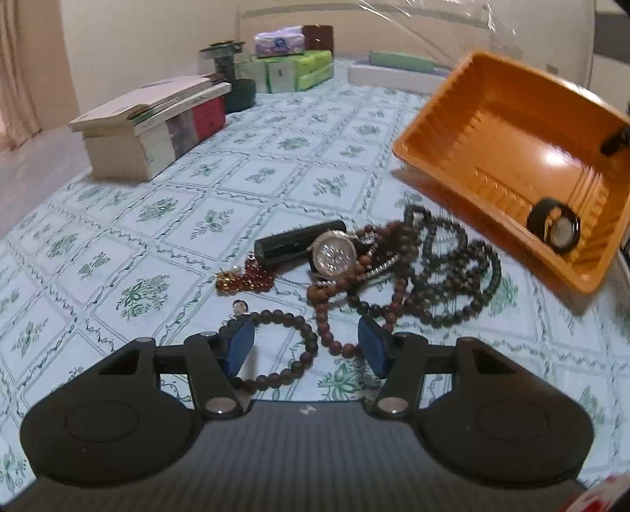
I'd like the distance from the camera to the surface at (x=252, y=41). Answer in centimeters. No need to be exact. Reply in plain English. 154 cm from the camera.
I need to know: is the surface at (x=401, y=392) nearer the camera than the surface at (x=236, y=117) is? Yes.
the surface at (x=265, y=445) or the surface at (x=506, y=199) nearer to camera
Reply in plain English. The surface at (x=265, y=445) is nearer.
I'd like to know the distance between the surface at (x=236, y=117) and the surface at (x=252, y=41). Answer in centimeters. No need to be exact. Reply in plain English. Looks like 152 cm.
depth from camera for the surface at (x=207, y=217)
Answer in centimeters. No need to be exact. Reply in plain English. Its depth is about 28 cm.
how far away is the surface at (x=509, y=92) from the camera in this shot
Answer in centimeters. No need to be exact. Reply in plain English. I'd estimate 28 cm.
